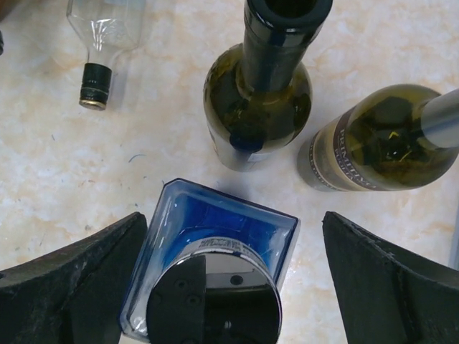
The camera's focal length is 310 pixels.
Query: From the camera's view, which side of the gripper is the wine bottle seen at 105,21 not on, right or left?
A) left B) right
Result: B) right
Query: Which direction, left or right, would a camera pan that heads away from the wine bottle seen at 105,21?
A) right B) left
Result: A) right
